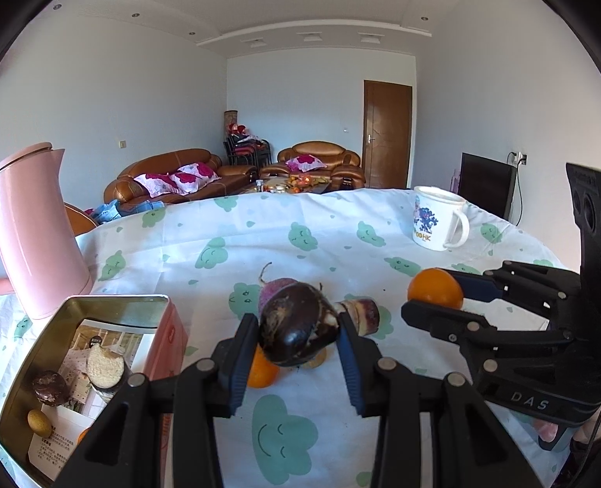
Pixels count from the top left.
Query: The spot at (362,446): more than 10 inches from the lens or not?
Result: no
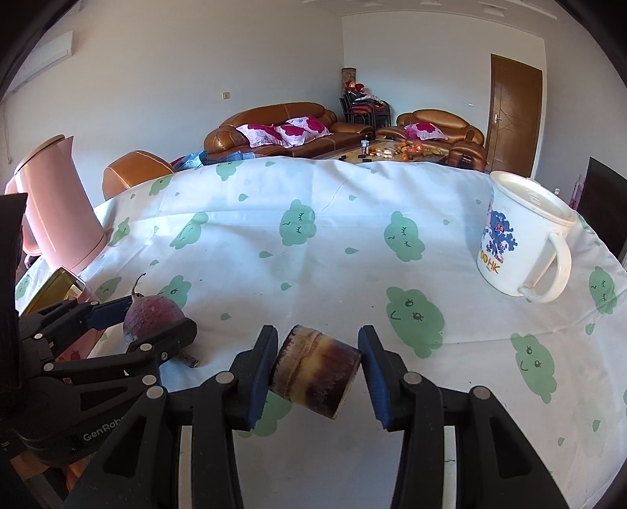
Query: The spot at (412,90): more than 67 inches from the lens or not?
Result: yes
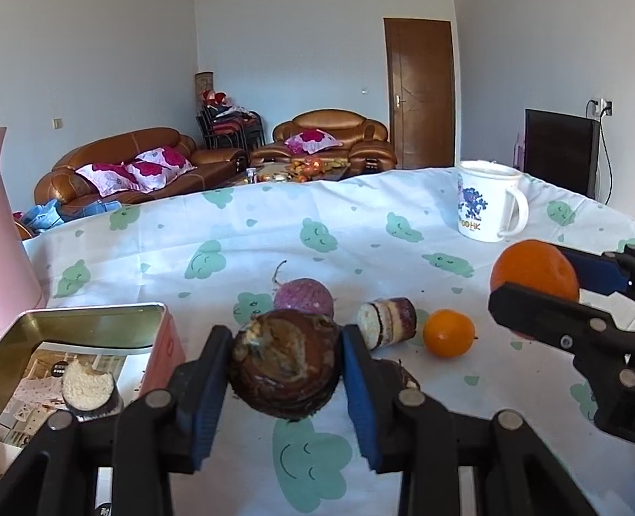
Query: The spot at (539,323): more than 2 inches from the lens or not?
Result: yes
